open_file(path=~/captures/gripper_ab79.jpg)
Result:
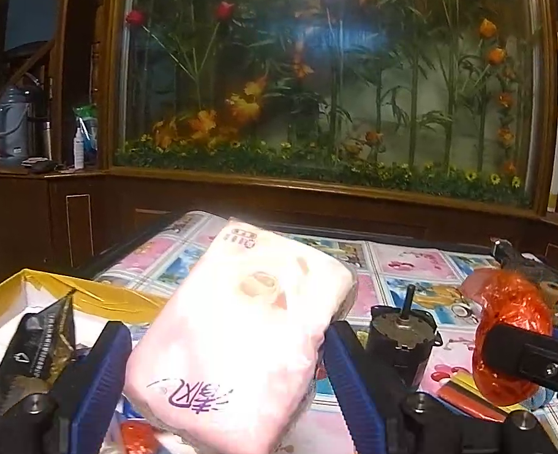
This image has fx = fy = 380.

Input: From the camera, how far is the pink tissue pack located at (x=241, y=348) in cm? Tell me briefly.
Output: Close to 11 centimetres.
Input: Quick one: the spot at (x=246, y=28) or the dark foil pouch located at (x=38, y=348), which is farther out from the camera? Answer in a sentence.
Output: It's the spot at (x=246, y=28).
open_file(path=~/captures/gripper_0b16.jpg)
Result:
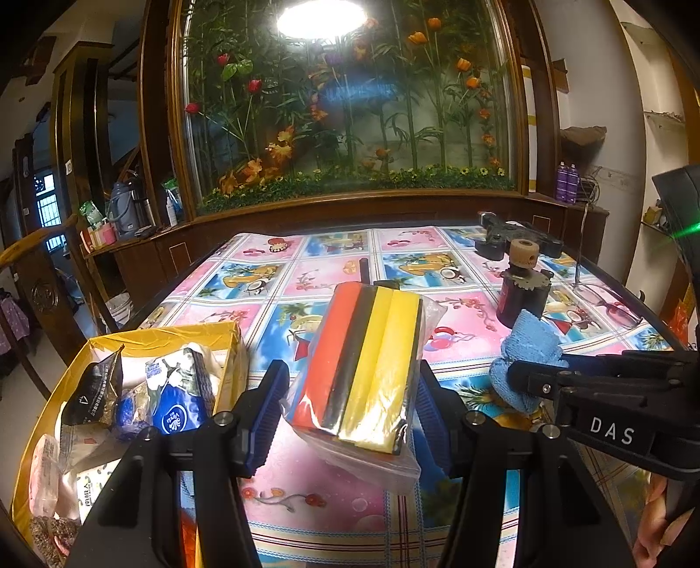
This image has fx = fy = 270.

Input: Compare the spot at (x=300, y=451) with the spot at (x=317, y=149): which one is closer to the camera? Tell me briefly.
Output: the spot at (x=300, y=451)
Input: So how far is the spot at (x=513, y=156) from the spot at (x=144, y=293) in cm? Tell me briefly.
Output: Just about 228 centimetres.
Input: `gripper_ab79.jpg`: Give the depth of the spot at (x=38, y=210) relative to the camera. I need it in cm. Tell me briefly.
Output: Estimated at 132 centimetres.
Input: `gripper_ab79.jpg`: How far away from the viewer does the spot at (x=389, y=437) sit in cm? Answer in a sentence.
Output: Its depth is about 7 centimetres.
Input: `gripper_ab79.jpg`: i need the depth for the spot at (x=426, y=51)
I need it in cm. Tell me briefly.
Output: 128 centimetres, roughly.
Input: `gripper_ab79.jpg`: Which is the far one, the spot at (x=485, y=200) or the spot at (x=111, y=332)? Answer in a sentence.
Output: The spot at (x=485, y=200) is farther.
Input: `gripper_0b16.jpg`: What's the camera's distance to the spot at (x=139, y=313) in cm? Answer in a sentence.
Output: I'd estimate 35 centimetres.
